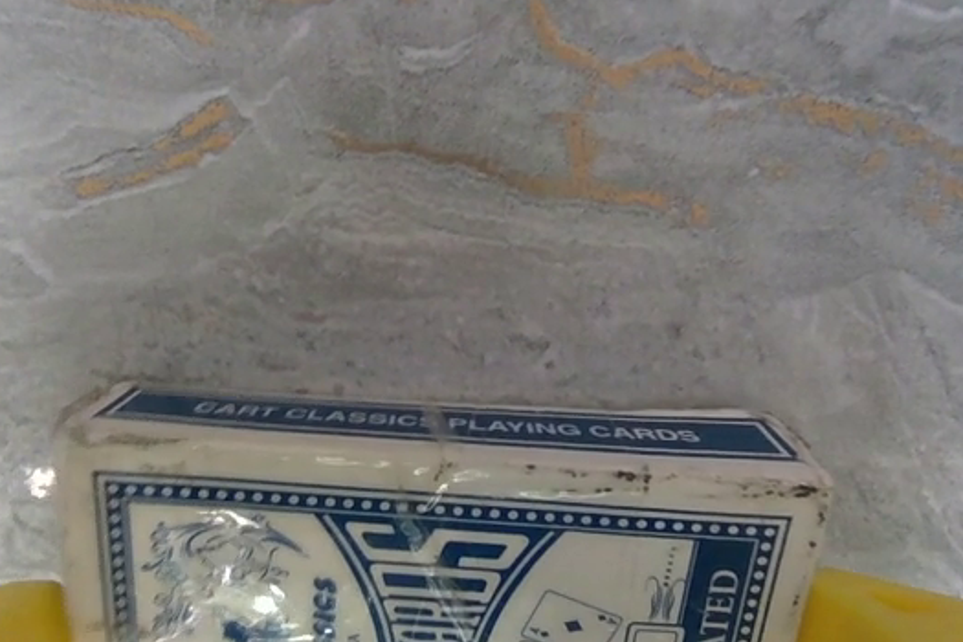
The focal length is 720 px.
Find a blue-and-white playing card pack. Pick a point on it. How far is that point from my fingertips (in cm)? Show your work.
Where the fingertips would meet: at (423, 609), depth: about 9.3 cm
Blue-and-white playing card pack: at (450, 615), depth: about 8.7 cm
Forward = object depth - fingertip depth = 8.7 - 9.3 = -0.6 cm
Right of the fingertips: about 0.3 cm
Down from the fingertips: about -0.2 cm
Distance = sqrt(forward^2 + right^2 + down^2) = sqrt((-0.6)^2 + 0.3^2 + (-0.2)^2) = 0.7 cm
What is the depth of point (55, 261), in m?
0.094
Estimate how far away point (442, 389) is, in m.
0.097
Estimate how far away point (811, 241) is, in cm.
9.1
